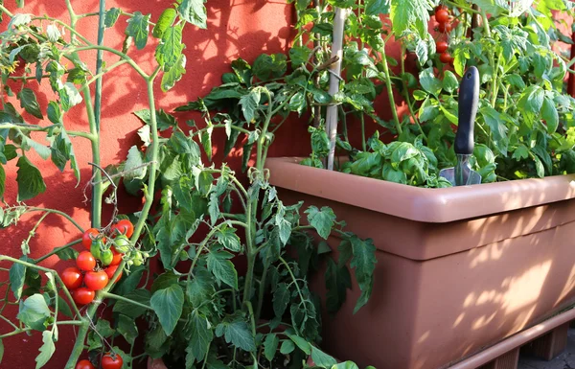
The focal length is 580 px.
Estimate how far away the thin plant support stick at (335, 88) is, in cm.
139.3
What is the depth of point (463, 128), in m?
1.256
